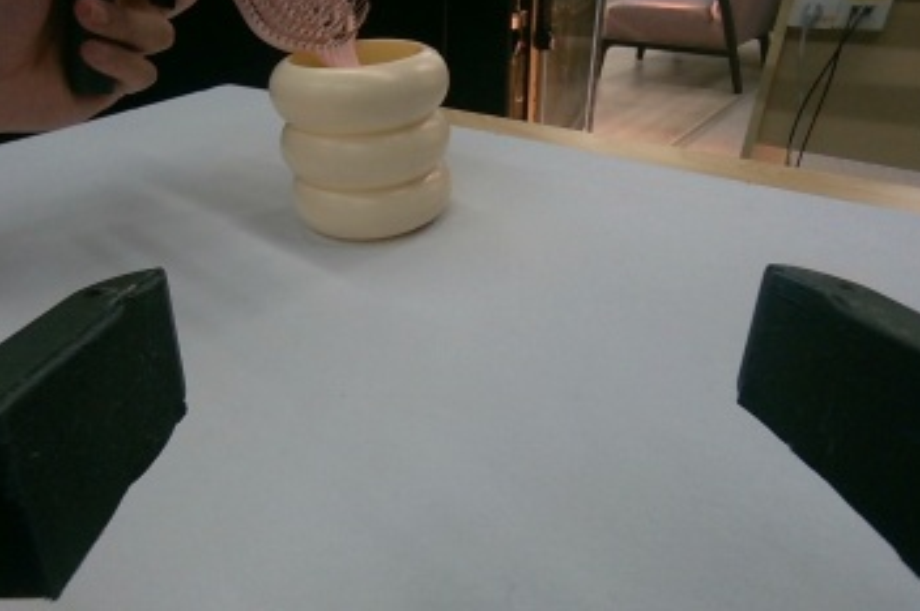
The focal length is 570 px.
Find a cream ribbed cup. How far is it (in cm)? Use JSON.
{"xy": [369, 131], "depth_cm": 30.4}
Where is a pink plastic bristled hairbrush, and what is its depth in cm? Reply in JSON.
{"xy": [307, 16], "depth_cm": 31.6}
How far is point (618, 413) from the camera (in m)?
0.216
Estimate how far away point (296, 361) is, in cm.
25.4
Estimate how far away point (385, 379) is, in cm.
24.0
